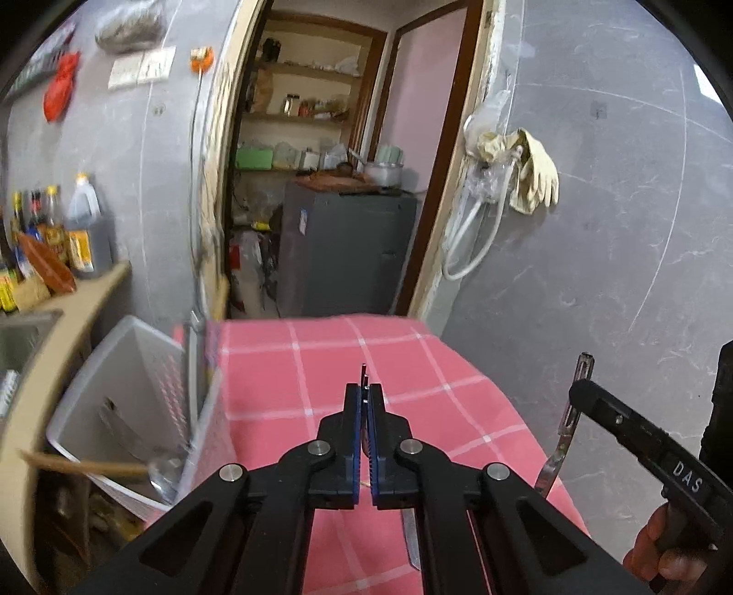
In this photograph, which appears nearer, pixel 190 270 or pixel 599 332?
pixel 599 332

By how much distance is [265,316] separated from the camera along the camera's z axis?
66.84 inches

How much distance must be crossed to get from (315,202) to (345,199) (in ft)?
0.391

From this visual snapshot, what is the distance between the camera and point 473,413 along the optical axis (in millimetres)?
357

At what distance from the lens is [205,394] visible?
0.546 ft

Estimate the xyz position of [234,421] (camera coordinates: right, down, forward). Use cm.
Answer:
(-14.8, 11.8, 28.8)

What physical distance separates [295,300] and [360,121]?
1289 mm

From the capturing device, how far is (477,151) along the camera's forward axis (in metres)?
0.679

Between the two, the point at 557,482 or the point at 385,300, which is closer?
the point at 557,482

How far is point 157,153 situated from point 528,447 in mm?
895

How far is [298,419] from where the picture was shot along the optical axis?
315 millimetres

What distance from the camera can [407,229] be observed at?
1.250 m

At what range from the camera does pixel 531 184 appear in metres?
0.573

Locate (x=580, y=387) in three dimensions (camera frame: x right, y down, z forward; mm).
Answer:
(129, 40, 126)

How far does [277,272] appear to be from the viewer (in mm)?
1638

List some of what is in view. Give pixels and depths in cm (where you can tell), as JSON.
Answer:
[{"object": "flat metal blade", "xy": [411, 540]}, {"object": "fork", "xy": [363, 372]}, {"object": "pink checked cloth", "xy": [412, 366], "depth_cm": 41.8}, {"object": "peeler", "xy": [552, 469], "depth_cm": 12.7}, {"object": "white perforated basket", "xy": [115, 348]}, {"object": "doorway", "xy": [321, 183], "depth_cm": 107.7}]

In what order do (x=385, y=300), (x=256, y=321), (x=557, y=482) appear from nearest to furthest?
(x=557, y=482) < (x=256, y=321) < (x=385, y=300)

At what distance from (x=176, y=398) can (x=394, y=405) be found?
0.264 m
